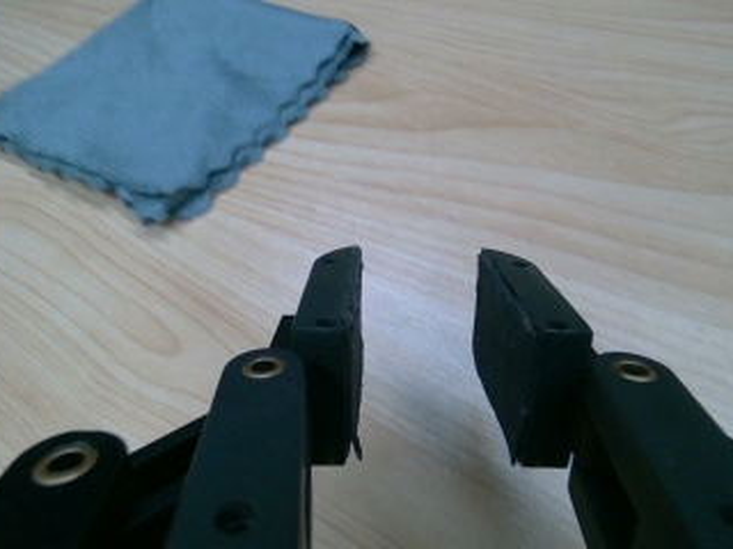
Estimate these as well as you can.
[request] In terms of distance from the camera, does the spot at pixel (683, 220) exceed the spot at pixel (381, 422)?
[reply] yes
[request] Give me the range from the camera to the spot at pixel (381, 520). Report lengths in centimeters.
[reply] roughly 11 cm
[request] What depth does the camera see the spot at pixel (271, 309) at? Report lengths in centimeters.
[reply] roughly 15 cm
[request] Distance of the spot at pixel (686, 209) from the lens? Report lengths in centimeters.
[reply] roughly 15 cm
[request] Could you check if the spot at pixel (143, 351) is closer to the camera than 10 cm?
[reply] no
